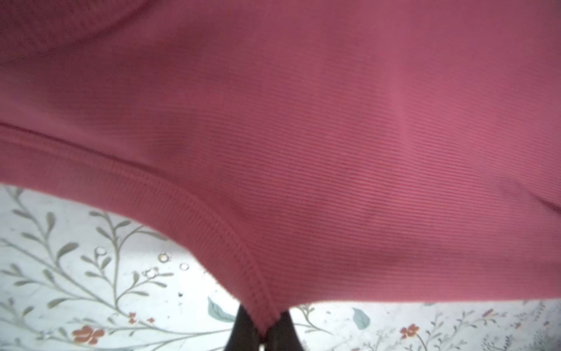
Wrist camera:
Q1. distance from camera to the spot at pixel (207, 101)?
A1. 8.0 cm

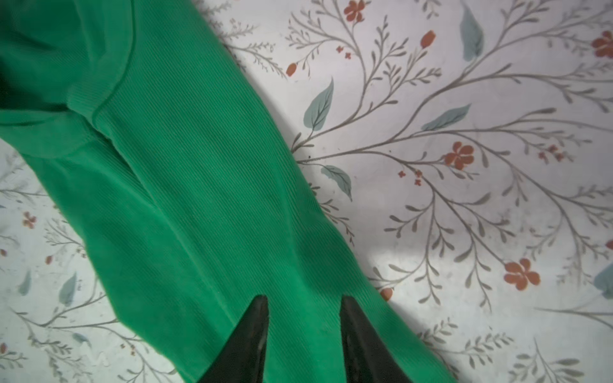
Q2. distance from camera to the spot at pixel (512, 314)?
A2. 13.1 cm

